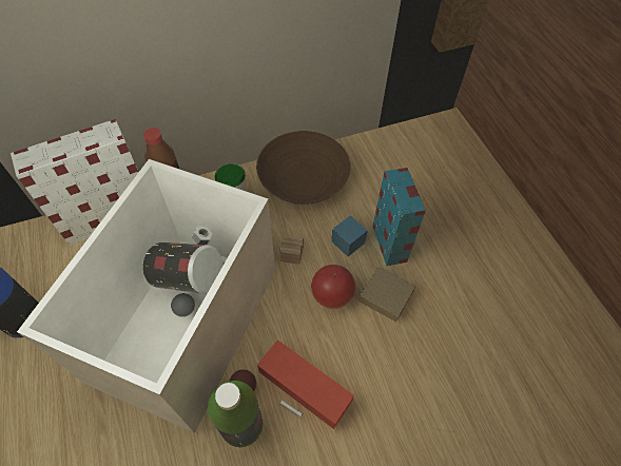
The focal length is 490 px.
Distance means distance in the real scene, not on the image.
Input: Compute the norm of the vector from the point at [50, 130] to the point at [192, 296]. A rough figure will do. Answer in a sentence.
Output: I get 68 cm.
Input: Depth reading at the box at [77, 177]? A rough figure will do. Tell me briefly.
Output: Depth: 81 cm.
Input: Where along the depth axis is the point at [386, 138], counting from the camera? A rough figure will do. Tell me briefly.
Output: Estimated at 108 cm.
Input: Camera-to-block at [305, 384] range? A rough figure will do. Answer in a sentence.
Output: I'd estimate 75 cm.
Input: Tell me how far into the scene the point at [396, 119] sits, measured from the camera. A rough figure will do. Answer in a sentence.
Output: The point at [396, 119] sits about 233 cm away.
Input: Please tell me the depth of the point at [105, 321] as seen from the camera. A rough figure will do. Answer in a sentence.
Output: I'd say 77 cm.
